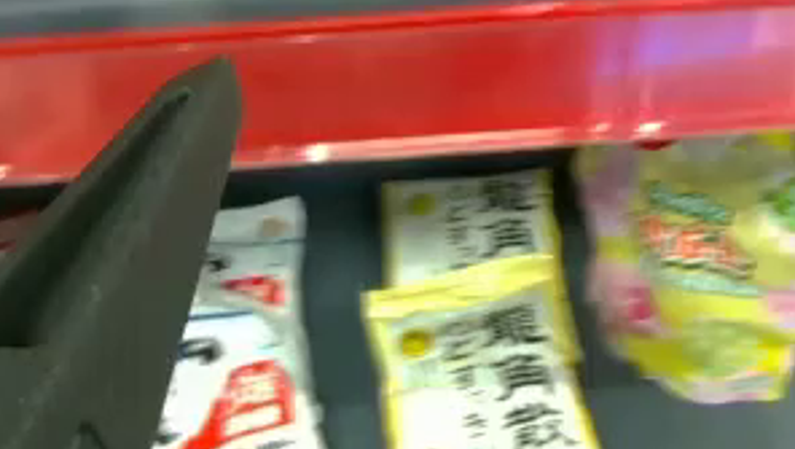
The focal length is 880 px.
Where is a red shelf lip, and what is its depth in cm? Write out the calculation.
Position in the image: (699, 63)
Edge pixels: (440, 10), (450, 152)
Size in pixels = √((450 − 440)² + (152 − 10)²) = 142 px
Real size ≈ 3.7 cm
Distance from the camera = focal length × real size / size in pixels = 880 × 3.7 / 142 = 22.9 cm
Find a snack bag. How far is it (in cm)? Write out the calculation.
Position in the image: (490, 428)
Edge pixels: (387, 430), (575, 386)
Size in pixels = √((575 − 387)² + (430 − 386)²) = 193 px
Real size ≈ 12.2 cm
Distance from the camera = focal length × real size / size in pixels = 880 × 12.2 / 193 = 55.6 cm
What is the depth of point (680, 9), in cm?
22.5
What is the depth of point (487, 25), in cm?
22.3
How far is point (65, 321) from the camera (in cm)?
8.0
